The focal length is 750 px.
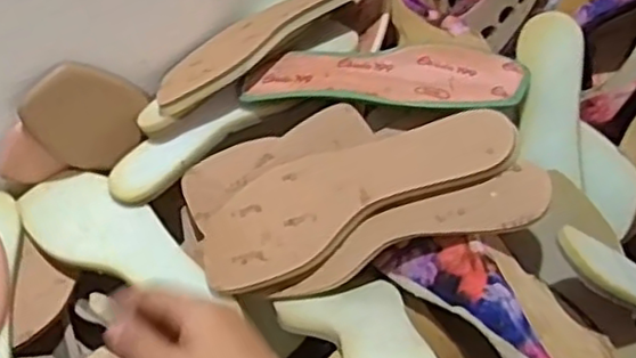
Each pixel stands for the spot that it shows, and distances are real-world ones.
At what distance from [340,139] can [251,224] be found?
0.323ft

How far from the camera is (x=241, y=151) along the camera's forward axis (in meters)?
0.612

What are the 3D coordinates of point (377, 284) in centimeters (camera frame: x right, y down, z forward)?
(4.5, 7.9, 56.1)

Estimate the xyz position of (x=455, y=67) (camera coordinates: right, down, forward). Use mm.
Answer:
(109, -88, 597)

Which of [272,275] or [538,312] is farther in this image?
[272,275]

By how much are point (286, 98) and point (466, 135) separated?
0.167m

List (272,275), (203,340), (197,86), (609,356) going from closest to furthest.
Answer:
(203,340) < (609,356) < (272,275) < (197,86)

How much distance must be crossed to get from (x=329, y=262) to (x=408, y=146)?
10.2 cm

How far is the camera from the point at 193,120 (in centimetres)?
64.3

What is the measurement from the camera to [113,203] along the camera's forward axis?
2.062 ft

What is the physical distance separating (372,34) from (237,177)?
0.565 feet

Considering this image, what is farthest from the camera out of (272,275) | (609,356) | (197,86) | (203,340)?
(197,86)

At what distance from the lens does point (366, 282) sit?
0.576 meters

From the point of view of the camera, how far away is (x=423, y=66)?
599 millimetres

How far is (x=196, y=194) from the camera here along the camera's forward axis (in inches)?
24.28

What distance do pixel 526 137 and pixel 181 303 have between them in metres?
0.325

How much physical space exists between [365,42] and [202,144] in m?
0.167

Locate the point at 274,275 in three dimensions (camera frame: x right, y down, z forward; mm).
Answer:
(-32, 71, 547)

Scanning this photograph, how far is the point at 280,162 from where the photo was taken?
0.599m

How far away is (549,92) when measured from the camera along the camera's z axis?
59.7 centimetres

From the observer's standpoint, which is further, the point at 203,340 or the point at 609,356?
the point at 609,356

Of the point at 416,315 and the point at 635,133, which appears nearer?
the point at 416,315

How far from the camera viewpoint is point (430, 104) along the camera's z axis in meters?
0.572
